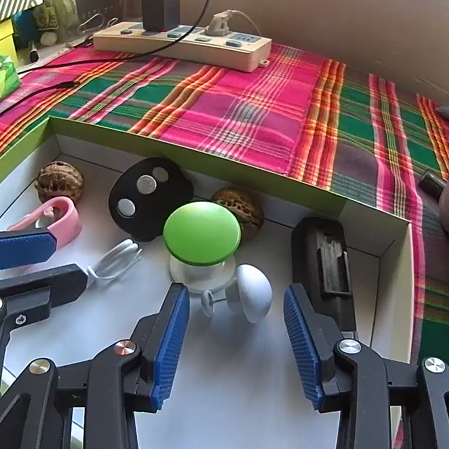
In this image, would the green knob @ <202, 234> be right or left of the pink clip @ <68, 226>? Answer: right
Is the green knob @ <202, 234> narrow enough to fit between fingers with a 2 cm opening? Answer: no
